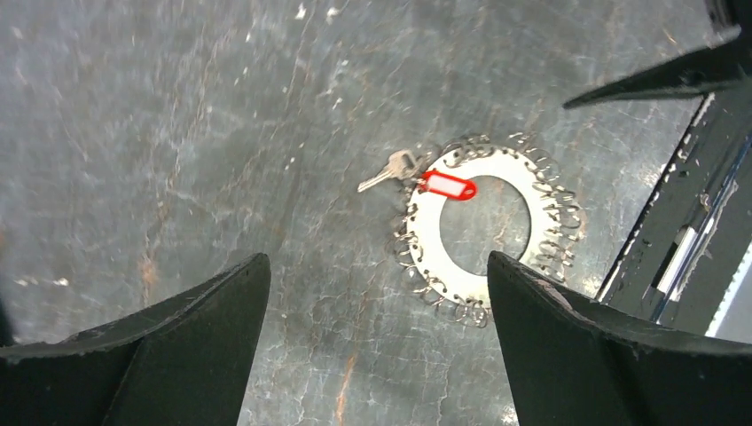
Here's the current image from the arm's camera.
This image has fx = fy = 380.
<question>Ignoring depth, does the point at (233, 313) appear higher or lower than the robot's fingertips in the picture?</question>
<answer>The point at (233, 313) is lower in the picture.</answer>
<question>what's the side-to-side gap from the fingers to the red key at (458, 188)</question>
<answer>Roughly 6.6 cm right.</answer>
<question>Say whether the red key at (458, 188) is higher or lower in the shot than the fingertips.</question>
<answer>In the shot, the red key at (458, 188) appears higher than the fingertips.</answer>
